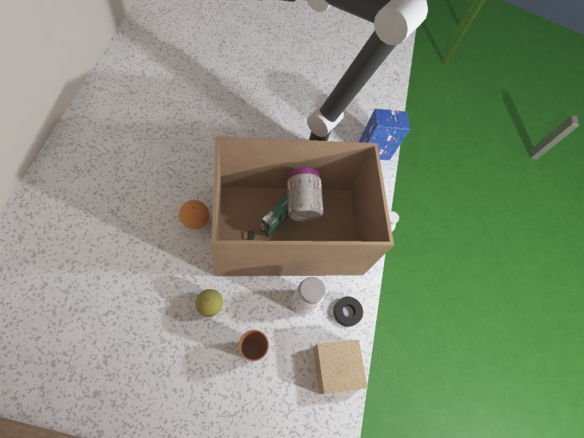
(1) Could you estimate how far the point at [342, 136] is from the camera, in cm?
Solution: The camera is 122.8 cm from the point at [342, 136].
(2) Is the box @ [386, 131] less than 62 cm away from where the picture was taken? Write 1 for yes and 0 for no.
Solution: 0
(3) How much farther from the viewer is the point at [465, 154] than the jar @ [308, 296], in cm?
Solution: Just about 128.2 cm.
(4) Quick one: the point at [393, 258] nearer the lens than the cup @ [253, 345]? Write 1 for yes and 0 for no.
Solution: 0
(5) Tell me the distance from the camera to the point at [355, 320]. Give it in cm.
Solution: Roughly 97.5 cm.
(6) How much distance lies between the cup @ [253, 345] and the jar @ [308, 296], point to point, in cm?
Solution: About 18.5 cm apart.
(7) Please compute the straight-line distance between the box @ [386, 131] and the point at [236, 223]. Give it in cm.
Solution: I get 47.4 cm.
